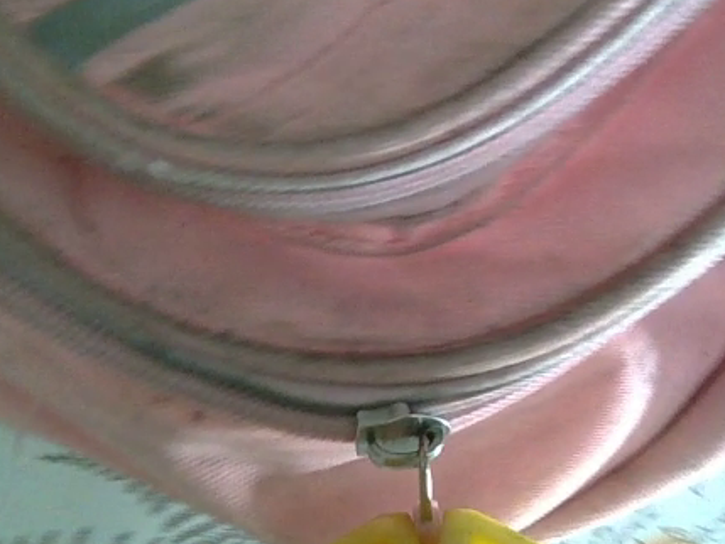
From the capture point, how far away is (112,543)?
16.8 cm

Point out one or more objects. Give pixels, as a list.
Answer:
- slider (403, 433)

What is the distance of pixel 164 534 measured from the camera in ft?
0.559

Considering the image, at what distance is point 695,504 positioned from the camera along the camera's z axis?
0.620 ft

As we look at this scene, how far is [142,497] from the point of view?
171 millimetres
